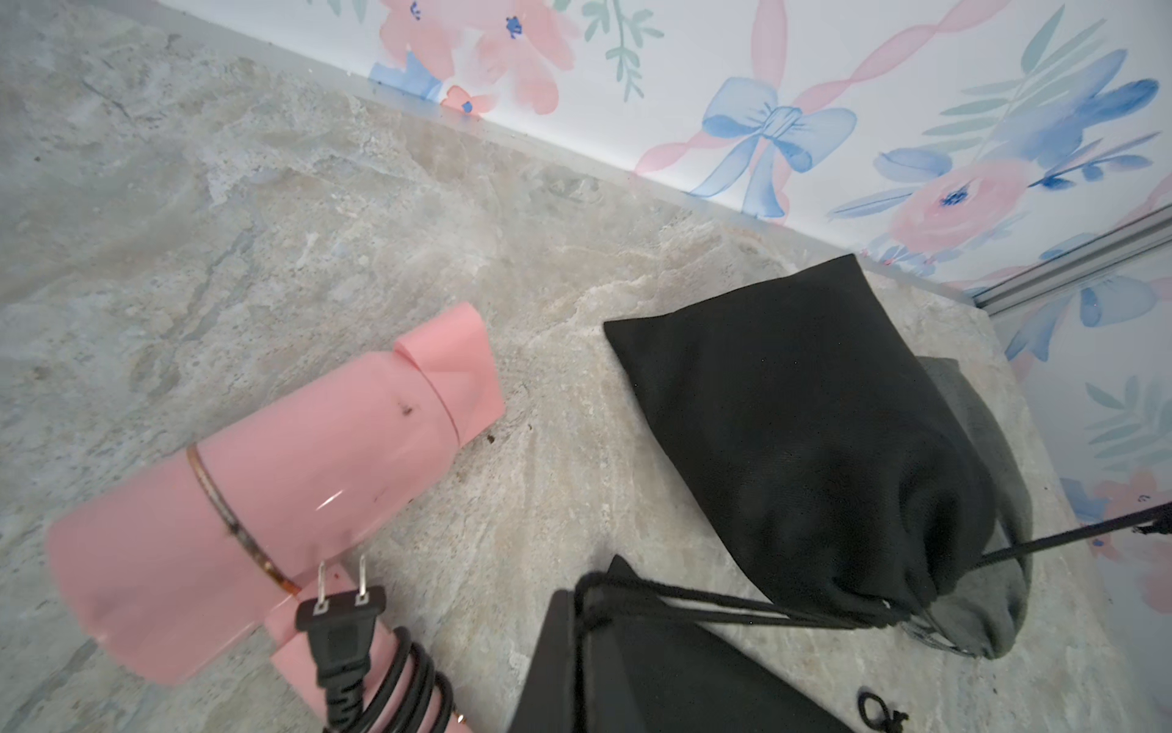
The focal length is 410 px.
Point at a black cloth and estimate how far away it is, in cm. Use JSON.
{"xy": [807, 431], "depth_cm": 23.5}
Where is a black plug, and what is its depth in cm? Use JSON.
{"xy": [339, 619], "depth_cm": 14.0}
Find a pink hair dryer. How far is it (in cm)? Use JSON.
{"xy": [185, 561], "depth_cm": 13.0}
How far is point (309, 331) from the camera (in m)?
0.22
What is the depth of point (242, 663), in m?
0.17
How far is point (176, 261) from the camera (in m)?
0.21
